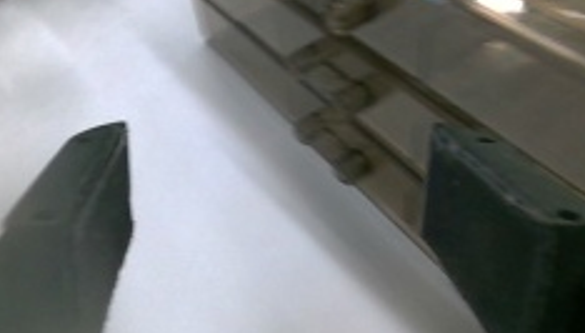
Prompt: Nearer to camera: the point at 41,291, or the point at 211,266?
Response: That would be the point at 41,291.

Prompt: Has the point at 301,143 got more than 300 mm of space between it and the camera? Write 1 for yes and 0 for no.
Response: 0

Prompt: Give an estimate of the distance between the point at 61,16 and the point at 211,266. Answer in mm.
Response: Around 220 mm.

